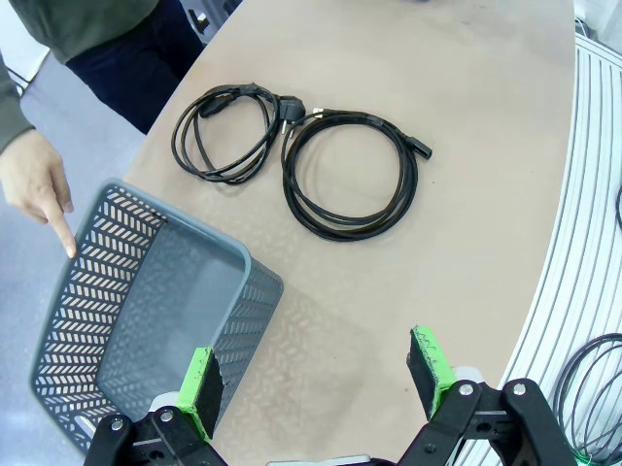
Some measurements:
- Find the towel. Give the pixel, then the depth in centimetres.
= not in frame
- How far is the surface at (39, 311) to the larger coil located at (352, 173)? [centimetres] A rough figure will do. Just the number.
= 196
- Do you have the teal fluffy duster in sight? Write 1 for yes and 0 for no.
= 0
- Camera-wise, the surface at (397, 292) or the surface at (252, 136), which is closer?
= surface at (397, 292)
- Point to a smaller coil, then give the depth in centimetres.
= (229, 129), 48 centimetres
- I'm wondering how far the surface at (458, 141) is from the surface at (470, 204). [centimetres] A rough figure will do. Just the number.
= 8
